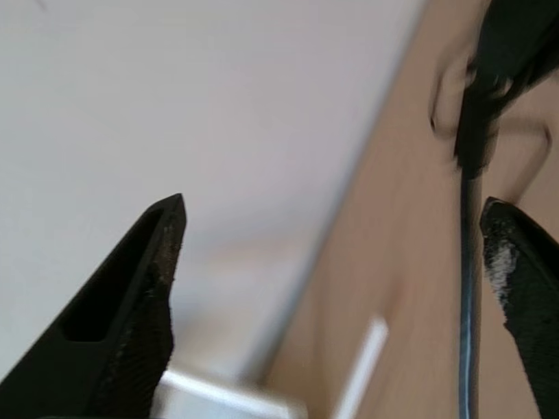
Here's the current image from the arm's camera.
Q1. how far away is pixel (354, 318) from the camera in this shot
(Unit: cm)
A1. 41.8cm

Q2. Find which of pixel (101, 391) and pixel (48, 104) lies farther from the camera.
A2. Pixel (48, 104)

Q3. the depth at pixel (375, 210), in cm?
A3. 45.7cm

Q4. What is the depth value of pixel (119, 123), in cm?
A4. 36.8cm

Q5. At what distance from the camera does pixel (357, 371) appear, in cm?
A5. 38.4cm

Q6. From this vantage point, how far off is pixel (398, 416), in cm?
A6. 34.5cm

